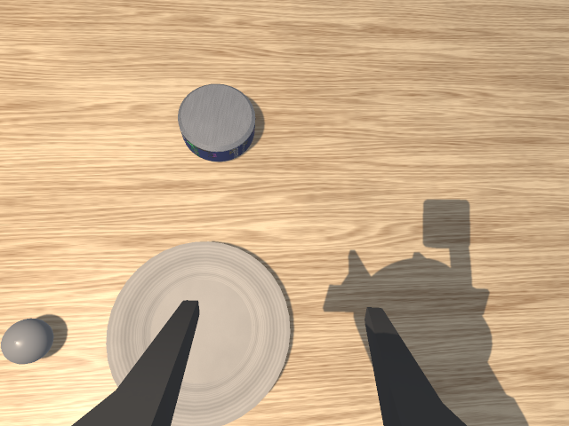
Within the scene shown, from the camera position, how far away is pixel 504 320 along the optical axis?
41.4cm

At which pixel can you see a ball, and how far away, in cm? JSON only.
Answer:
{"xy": [27, 341], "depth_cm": 32.5}

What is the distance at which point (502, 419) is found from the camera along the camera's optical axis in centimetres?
38.4

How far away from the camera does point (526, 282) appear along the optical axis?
42.9 centimetres

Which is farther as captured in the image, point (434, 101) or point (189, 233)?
point (434, 101)

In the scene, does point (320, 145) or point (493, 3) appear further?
point (493, 3)

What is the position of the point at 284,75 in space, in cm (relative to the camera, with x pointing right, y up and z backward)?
(0.1, 17.5, -47.5)

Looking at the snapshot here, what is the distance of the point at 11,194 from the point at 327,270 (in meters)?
0.35

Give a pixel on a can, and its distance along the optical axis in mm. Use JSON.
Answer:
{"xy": [217, 122], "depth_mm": 407}

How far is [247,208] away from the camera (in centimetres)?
42.0

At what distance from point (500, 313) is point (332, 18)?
428 millimetres

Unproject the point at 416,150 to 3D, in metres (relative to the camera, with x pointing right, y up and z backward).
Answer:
(0.164, 0.078, -0.464)

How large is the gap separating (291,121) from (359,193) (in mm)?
121

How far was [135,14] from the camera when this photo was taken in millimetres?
477

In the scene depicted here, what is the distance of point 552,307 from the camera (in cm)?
42.4

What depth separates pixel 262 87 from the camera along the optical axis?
0.47 meters

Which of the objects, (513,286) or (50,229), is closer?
(50,229)

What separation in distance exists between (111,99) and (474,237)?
0.46 meters

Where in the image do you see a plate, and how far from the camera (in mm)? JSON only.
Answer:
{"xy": [225, 331], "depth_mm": 376}

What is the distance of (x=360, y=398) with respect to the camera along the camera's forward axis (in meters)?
0.38
